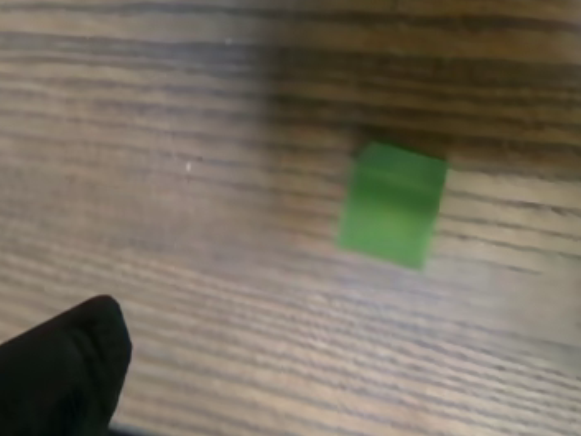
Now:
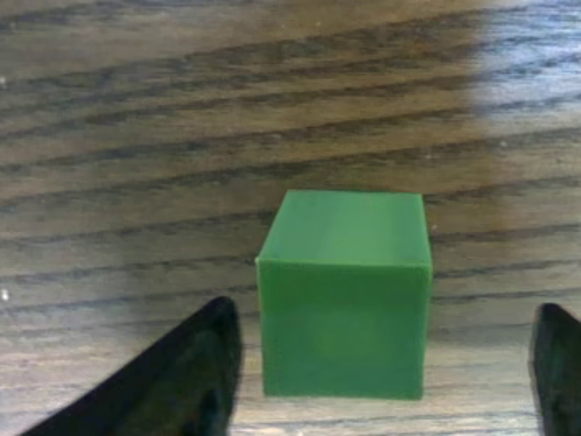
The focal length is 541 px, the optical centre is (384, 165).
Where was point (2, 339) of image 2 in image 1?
[177, 195]
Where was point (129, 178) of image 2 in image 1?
[281, 114]
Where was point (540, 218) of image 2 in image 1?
[520, 196]
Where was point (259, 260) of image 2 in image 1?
[351, 168]
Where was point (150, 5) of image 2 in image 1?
[322, 19]
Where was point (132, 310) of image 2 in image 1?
[258, 195]
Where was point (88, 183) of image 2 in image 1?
[257, 111]
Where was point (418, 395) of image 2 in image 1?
[420, 265]
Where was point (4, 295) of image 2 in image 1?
[188, 167]
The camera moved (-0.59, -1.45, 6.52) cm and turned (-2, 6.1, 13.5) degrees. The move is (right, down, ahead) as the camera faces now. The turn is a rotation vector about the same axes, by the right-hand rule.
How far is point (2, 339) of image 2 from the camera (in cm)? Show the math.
Same point in image 1: (177, 195)
Lens distortion: small
Corrected for the turn = (177, 195) rotated by (2, -6.1, -13.5) degrees = (120, 234)
Shift in x = 120 - 2 = 118 px
Pixels from centre = 120 - 384 = -264 px
Depth = (focal length * move right - pixels from centre * move ahead) / shift = (541 * (-0.59) - (-264) * 6.52) / 118 = (-319.19 - (-1721.28)) / 118 = 1402.09 / 118 = 11.9 cm
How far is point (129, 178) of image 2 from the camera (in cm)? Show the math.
Same point in image 1: (281, 114)
Lens distortion: small
Corrected for the turn = (281, 114) rotated by (2, -6.1, -13.5) degrees = (208, 127)
Shift in x = 208 - 129 = 79 px
Pixels from centre = 208 - 384 = -176 px
Depth = (focal length * move right - pixels from centre * move ahead) / shift = (541 * (-0.59) - (-176) * 6.52) / 79 = (-319.19 - (-1147.52)) / 79 = 828.33 / 79 = 10.5 cm
